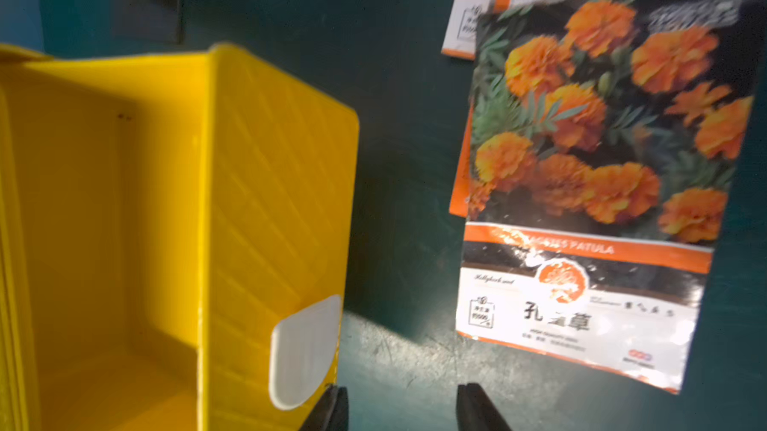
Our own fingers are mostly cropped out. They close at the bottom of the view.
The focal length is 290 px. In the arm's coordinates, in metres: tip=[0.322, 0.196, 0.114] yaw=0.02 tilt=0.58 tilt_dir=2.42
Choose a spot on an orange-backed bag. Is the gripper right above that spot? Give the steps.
Orange-backed bag: pixel (614, 89)
Going straight down, the gripper lands at: (472, 319)
Gap right in the image ≈ 0.065 m
Gap up in the image ≈ 0.117 m
Image right, in the arm's axes = (cos(yaw), sin(yaw)) = (cos(0.02), sin(0.02)) = (1.000, 0.020)
Image up, in the arm's axes = (-sin(yaw), cos(yaw)) = (-0.020, 1.000)
Move = gap right × image right + gap up × image up = 0.065 × (1.000, 0.020) + 0.117 × (-0.020, 1.000) = (0.063, 0.118) m
New position = tip + move = (0.322, 0.196) + (0.063, 0.118) = (0.385, 0.314) m
Length of the move = √(0.063² + 0.118²) = 0.134 m
Lined up (within 0.02 m)? 0.134 ≥ 0.02, so no
